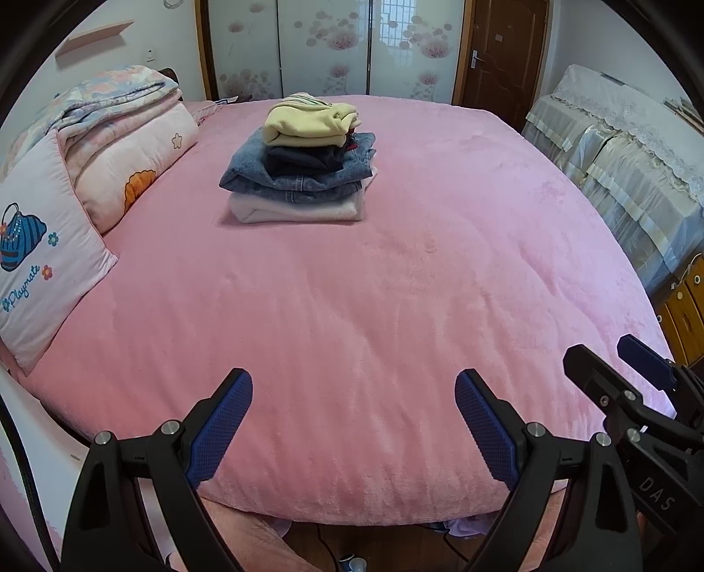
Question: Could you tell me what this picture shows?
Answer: A fisheye view of a bedroom with a stack of folded clothes on a large pink bed, pillows to the left, and black gripper arms with blue pads in the foreground.

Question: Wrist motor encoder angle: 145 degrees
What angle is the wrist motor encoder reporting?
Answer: 145 degrees

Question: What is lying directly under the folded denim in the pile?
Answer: A folded white item

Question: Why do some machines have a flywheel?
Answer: A flywheel stores rotational energy and helps keep the machine's speed steady.

Question: From where the camera stands, is the pink bed at [374, 317] or the surface at [362, 452] closer? Reply in plain English.
Answer: That's the surface at [362, 452].

